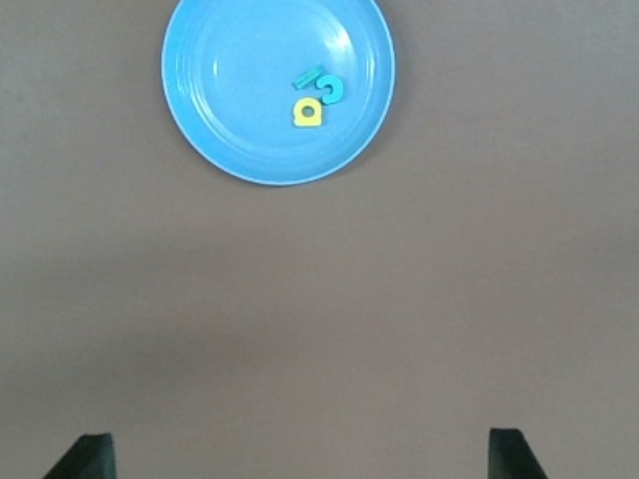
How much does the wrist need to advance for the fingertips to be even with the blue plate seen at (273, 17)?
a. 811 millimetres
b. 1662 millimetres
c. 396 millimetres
c

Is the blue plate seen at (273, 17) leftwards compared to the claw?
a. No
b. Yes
b

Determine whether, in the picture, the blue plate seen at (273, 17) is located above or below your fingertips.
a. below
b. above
b

